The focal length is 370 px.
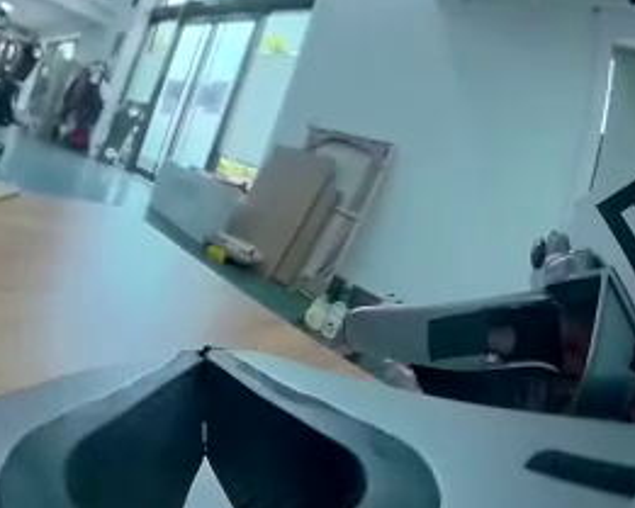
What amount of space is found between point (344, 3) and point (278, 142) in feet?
4.59

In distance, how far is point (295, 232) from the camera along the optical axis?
273.8cm

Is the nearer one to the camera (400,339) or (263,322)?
(400,339)

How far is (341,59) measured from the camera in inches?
114.00

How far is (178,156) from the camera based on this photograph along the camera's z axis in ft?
13.34

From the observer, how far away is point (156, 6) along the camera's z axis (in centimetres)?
438.0

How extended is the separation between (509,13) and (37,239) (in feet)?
10.13

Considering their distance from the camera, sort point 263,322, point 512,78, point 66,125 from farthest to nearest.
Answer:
point 66,125, point 512,78, point 263,322

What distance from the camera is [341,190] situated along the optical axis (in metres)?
2.77

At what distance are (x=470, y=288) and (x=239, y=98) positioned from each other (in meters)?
2.89

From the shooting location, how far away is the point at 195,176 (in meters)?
2.91

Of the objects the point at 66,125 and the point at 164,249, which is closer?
the point at 164,249

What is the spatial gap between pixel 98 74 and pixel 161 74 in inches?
40.96

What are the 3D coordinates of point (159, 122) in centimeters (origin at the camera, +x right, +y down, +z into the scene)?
(-201.4, -169.8, 428.3)

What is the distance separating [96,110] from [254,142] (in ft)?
9.14

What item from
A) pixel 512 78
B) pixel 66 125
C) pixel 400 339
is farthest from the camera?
pixel 66 125

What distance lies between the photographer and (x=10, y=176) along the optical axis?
2041mm

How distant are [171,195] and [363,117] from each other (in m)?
1.75

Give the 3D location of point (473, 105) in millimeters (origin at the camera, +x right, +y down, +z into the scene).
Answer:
(1115, -959, 2469)

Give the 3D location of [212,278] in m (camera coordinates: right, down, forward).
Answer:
(-0.199, 0.052, 0.709)

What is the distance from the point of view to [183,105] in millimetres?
4069

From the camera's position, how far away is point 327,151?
2.88m

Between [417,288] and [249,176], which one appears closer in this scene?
[417,288]
